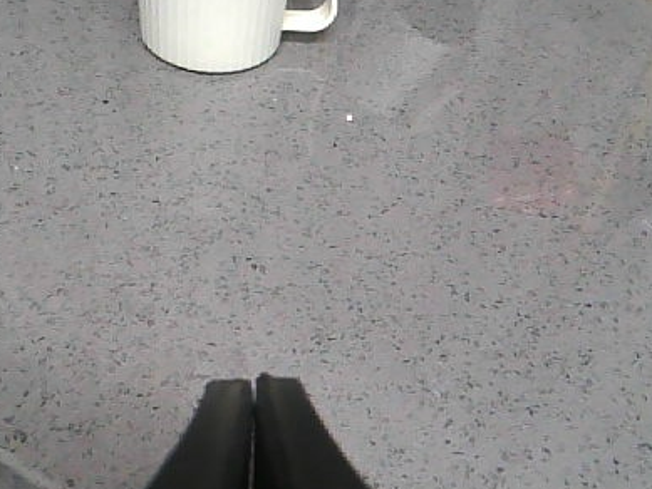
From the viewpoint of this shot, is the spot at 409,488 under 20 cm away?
Nope.
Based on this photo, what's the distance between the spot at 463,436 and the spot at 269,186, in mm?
It comes to 141 mm.
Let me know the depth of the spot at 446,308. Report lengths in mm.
The spot at 446,308 sits about 327 mm away.
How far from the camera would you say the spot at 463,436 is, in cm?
The spot at 463,436 sits about 28.4 cm away.
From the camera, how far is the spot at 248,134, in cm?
About 39.2 cm.
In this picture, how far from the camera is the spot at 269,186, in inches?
Roughly 14.4 in from the viewpoint.
